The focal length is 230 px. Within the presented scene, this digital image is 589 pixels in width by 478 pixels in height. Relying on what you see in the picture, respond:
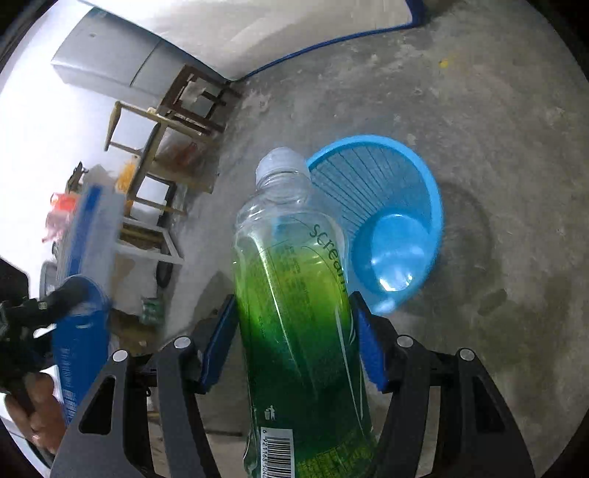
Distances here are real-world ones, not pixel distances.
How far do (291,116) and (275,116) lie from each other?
114 millimetres

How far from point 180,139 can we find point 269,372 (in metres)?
1.527

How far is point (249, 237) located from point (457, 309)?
0.383 metres

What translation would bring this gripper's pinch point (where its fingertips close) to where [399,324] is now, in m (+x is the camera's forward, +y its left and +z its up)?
(0.247, -0.204, -0.117)

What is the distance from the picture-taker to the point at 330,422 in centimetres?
8.2

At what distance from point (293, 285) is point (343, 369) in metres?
0.049

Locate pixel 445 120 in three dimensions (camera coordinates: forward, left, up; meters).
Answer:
(0.364, -0.345, 0.277)

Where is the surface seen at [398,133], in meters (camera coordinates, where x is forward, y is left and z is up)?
(0.449, -0.253, 0.261)

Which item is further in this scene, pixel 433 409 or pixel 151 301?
pixel 151 301

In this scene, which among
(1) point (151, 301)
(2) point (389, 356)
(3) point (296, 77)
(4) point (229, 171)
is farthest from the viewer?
(1) point (151, 301)

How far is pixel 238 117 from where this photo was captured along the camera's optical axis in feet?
3.662

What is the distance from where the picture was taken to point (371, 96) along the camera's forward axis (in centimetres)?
52.1

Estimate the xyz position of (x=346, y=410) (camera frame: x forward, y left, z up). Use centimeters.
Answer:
(8.7, -2.7, -8.2)

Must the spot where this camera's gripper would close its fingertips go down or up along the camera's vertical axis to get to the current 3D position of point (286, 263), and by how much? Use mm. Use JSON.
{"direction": "up", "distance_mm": 27}

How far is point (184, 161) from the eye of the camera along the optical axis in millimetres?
1330

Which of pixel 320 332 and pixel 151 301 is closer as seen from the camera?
pixel 320 332

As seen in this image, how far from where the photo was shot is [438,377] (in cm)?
6.1

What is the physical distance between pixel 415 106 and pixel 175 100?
118.0 centimetres

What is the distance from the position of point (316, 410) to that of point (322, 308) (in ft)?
0.168

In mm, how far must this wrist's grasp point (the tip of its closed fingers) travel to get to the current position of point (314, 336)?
32

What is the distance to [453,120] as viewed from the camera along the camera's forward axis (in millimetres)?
350

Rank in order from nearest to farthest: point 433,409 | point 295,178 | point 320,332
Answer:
point 320,332 < point 295,178 < point 433,409

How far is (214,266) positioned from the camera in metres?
0.916

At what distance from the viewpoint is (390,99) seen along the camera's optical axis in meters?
0.475

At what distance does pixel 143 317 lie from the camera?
1269 mm

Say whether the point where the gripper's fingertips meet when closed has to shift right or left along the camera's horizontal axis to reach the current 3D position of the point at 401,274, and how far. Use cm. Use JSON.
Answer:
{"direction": "right", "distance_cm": 20.3}

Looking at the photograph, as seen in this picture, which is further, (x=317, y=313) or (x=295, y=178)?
(x=295, y=178)
